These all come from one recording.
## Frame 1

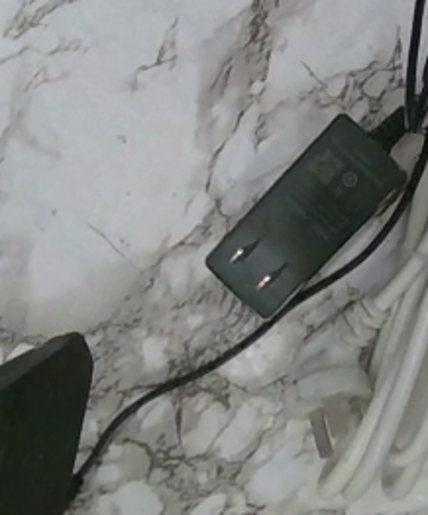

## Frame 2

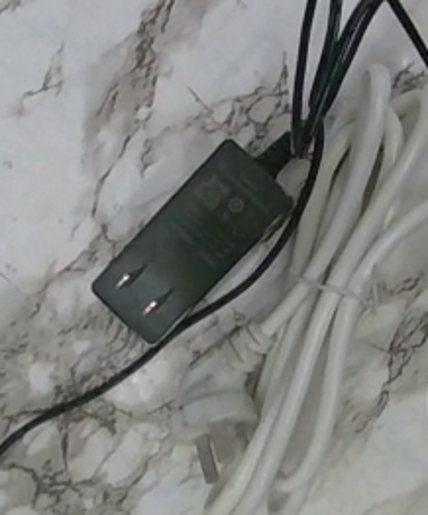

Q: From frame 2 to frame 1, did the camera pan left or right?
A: Left
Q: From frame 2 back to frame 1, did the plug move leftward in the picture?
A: No
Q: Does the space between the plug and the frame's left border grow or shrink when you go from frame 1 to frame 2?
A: Shrink
